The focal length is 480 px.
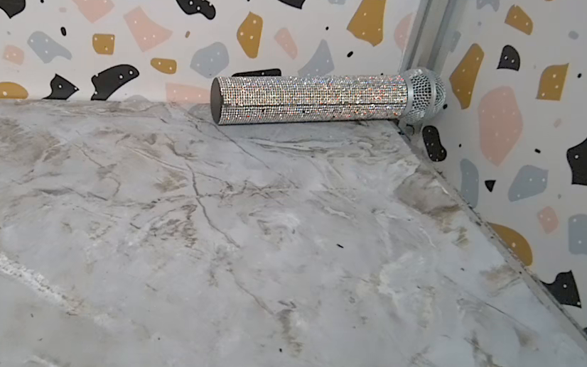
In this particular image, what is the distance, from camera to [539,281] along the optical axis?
41.3 centimetres

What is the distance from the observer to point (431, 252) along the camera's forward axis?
0.337 meters

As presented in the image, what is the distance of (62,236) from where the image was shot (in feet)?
0.906

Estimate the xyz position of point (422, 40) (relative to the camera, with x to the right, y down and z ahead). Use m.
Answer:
(0.121, -0.131, 0.518)

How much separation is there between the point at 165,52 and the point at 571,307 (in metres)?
0.395

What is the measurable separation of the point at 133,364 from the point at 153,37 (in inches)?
12.90

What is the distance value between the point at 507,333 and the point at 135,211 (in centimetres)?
23.3

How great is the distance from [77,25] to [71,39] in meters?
0.015

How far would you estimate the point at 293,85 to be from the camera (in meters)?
0.436

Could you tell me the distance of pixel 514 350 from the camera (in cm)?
27.9

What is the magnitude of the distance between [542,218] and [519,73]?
0.115m

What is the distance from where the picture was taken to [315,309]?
27.1 cm

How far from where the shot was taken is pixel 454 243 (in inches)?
13.71

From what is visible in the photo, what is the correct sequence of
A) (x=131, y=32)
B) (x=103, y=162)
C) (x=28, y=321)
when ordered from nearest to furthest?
(x=28, y=321)
(x=103, y=162)
(x=131, y=32)

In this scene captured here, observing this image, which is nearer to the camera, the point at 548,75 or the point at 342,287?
the point at 342,287

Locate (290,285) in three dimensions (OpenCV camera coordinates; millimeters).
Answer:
(-4, 57, 283)

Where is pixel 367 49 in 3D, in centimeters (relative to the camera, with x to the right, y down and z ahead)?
(7.1, -12.9, 53.1)

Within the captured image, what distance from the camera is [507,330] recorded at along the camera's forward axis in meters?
0.291

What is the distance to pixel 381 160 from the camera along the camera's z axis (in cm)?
42.9

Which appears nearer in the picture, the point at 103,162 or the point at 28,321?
the point at 28,321

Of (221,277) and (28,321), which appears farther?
(221,277)

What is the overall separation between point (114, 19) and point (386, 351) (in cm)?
36.1

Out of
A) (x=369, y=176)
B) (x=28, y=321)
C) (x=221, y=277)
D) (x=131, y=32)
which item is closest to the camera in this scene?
(x=28, y=321)
